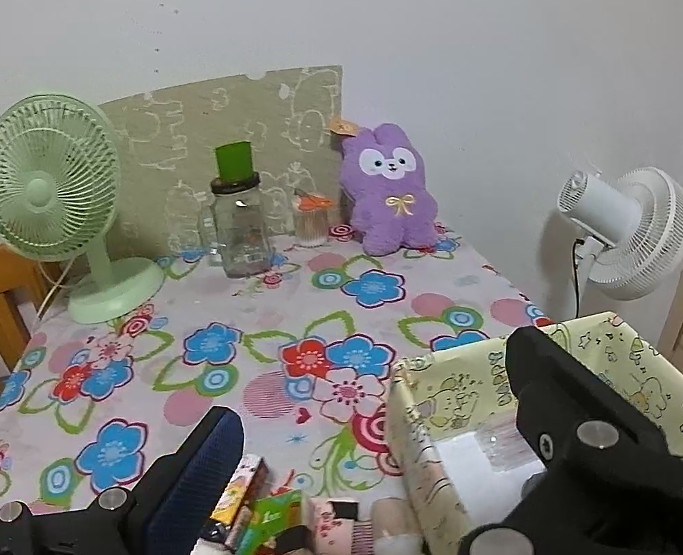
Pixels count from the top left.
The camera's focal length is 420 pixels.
> Find the distance between the green desk fan located at x=54, y=197 and the camera.
[A] 10.2 inches [B] 16.1 inches [C] 6.4 inches
B
> If you stretched a string from the flowered tablecloth located at x=268, y=307 straight to the white floor fan located at x=630, y=232, how long would it be?
[A] 43.2 inches [B] 71.1 inches [C] 116.8 inches [D] 26.3 inches
D
> the depth at the box located at x=425, y=450?
[A] 12.9 inches [B] 8.2 inches [C] 20.5 inches
B
> Give me the range from the camera to the point at x=615, y=365.
[A] 11.1 inches [B] 18.8 inches
A
> Checking: how far is the white floor fan located at x=630, y=232 from my camera right now?
[A] 26.1 inches [B] 12.2 inches
A
> Does the flowered tablecloth located at x=268, y=307 appear deeper in the image than the purple plush rabbit located at x=388, y=187?
[A] Yes [B] No
B
> How far would I have to move to get from the green desk fan located at x=54, y=197 to the purple plush rabbit located at x=388, y=187 in a straight line?
[A] 18.4 inches [B] 36.3 inches
A
